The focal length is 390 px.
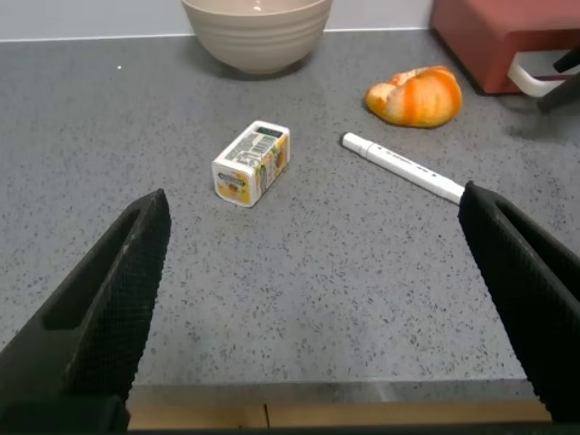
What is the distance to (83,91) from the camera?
524 mm

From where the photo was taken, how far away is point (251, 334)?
274mm

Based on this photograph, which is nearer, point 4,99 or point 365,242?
point 365,242

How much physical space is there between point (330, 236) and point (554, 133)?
296mm

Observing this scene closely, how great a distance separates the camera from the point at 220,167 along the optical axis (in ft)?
1.119

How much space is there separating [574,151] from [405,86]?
7.41 inches

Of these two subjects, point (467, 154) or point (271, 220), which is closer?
point (271, 220)

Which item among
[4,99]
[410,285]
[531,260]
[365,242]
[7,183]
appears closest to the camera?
[531,260]

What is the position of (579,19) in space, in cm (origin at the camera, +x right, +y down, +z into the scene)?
(33.7, -23.0, 45.4)

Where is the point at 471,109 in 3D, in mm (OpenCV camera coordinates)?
(218, -130, 469)

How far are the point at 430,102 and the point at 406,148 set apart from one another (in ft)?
0.182

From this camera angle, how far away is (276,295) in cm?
29.6

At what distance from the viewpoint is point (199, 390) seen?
0.254 metres

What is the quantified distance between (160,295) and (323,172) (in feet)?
0.639

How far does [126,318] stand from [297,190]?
29.7 centimetres

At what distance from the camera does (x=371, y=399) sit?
258mm

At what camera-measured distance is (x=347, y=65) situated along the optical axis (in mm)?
556

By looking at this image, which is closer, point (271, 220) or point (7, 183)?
point (271, 220)

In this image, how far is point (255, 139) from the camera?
36.2cm

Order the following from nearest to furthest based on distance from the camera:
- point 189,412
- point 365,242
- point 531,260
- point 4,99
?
1. point 531,260
2. point 189,412
3. point 365,242
4. point 4,99

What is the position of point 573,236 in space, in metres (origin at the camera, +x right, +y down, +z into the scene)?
(0.240, 0.016, 0.331)

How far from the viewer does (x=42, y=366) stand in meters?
0.065

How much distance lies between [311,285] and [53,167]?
307 mm
